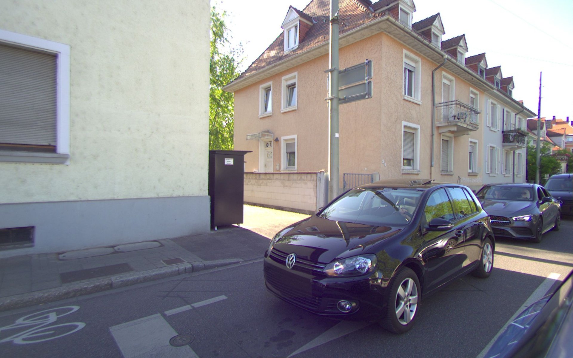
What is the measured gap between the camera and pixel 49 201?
5.23 meters

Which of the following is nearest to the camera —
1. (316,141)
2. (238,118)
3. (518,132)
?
(316,141)

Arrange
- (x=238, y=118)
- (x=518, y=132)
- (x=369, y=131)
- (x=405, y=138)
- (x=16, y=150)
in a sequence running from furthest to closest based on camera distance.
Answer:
(x=518, y=132), (x=238, y=118), (x=405, y=138), (x=369, y=131), (x=16, y=150)

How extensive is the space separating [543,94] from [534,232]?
109 ft

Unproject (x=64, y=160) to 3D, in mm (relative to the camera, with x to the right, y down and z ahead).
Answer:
(-3931, -263, 5347)

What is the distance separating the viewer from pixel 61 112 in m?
5.35

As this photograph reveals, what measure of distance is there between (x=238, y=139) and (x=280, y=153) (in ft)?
15.6

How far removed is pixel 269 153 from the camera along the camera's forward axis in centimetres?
1845

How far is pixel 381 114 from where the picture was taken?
39.7ft

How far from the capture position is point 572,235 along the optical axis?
308 inches

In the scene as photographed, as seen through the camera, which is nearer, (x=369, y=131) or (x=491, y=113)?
(x=369, y=131)

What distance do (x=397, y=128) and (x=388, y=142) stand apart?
976 mm

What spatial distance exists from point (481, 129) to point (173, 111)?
20.6m

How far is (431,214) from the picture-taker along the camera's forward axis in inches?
162

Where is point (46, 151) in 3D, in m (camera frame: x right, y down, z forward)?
(-4.23, -0.41, 5.29)

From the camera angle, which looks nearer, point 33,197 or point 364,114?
point 33,197

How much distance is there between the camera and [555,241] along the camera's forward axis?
7154 millimetres

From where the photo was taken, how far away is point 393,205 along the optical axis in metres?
4.93

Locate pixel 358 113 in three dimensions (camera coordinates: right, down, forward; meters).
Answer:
(3.31, -2.62, 12.98)

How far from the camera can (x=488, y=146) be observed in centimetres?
2084

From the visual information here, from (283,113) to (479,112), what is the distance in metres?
13.3

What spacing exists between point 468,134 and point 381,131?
9.72 metres

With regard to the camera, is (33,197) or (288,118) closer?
(33,197)
